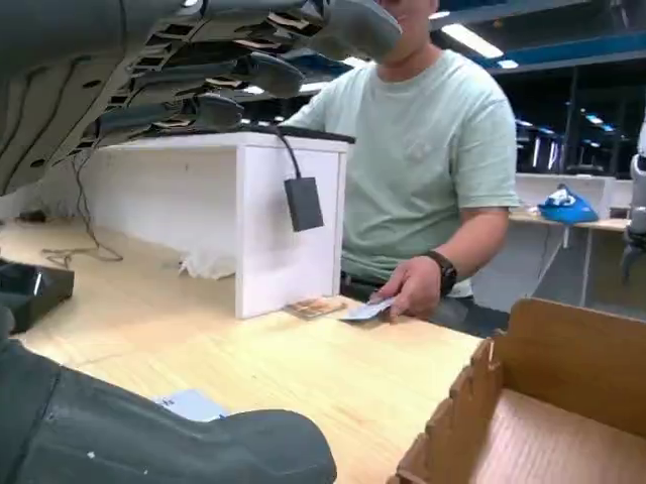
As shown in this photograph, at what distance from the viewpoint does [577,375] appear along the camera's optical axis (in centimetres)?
26.6

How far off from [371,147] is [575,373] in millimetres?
733

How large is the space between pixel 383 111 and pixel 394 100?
3.1 cm

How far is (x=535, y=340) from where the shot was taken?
0.920 ft

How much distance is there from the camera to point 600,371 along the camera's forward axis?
0.850 feet

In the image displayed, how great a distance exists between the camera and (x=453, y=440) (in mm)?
238

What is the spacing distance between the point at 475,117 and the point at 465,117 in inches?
0.69

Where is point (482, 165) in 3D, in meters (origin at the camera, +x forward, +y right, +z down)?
(0.832, 0.293, -0.141)

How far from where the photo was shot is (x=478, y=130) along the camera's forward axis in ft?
2.729

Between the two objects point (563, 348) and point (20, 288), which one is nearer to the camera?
point (563, 348)

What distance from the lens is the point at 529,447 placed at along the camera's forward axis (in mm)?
251

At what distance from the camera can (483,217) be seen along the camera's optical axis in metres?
0.833

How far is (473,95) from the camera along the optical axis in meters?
0.840

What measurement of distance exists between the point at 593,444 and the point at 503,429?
0.044 meters

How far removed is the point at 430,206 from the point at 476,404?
0.683m

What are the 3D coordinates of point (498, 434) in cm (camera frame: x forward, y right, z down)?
(26.3, 10.2, 11.3)

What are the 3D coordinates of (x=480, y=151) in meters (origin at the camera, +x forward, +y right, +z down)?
(0.832, 0.290, -0.167)

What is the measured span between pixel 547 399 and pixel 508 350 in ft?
0.117

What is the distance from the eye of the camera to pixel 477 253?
2.638 ft
